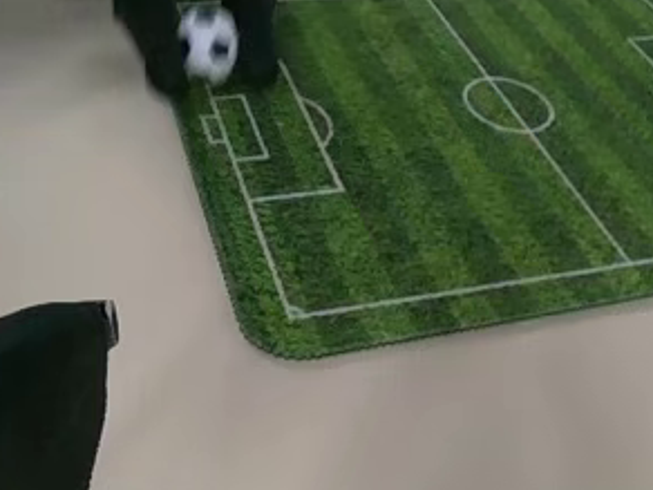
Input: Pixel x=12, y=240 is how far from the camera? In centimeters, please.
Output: About 24.9 centimeters from the camera.
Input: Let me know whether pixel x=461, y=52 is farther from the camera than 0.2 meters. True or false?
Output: true
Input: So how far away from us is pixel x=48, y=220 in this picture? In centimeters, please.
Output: I'd say 25.6 centimeters.
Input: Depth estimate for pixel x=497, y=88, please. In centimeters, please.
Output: About 32.6 centimeters from the camera.
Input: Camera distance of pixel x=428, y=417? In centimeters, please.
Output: I'd say 21.1 centimeters.
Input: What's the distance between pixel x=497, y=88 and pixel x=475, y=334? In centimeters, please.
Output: Roughly 12.7 centimeters.
